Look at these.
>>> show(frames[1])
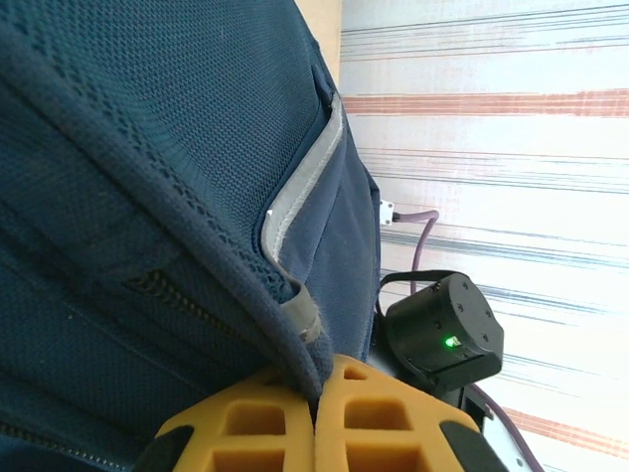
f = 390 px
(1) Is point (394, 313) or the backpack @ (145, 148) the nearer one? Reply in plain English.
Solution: That's the backpack @ (145, 148).
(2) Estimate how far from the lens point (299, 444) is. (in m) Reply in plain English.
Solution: Roughly 0.058 m from the viewpoint.
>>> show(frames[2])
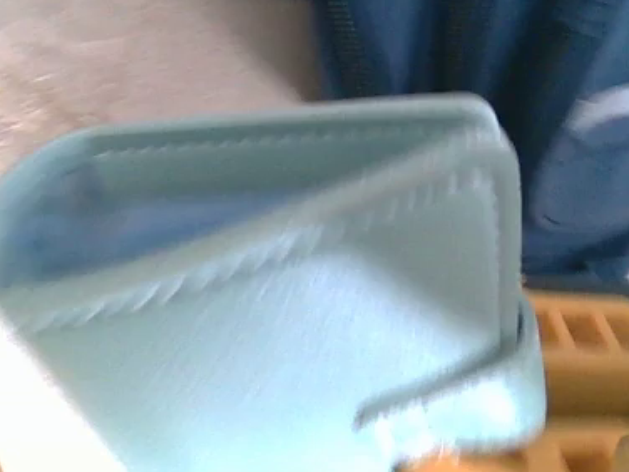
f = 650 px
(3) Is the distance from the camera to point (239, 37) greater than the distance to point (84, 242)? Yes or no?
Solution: Yes
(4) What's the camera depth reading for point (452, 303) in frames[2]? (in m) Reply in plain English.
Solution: Depth: 0.083 m.
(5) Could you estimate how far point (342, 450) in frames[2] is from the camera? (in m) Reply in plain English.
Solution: Maybe 0.102 m.
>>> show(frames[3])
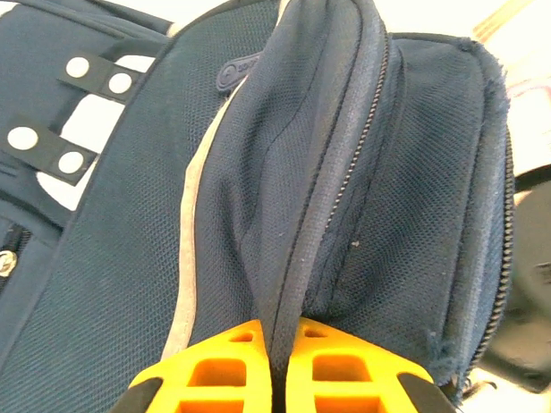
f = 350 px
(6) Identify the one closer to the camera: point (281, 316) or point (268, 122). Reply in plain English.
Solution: point (281, 316)
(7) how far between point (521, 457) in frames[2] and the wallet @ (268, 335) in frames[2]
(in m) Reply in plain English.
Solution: 0.058 m or so.
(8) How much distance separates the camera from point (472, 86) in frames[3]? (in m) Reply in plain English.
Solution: Depth: 0.088 m.
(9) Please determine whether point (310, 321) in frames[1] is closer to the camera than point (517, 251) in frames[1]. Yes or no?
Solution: Yes
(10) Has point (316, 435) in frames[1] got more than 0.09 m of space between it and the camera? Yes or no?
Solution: No
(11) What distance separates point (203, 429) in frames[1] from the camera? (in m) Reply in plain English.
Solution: I'd estimate 0.062 m.
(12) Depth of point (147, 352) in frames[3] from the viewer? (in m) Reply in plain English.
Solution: It's 0.119 m away.
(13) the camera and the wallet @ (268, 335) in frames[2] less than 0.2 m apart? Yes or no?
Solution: Yes
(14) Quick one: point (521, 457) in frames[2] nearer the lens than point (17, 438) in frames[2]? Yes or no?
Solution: Yes
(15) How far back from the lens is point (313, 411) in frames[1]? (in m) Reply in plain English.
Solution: Point (313, 411) in frames[1] sits about 0.068 m away.
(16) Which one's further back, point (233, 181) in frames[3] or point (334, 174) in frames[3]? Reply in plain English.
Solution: point (233, 181) in frames[3]
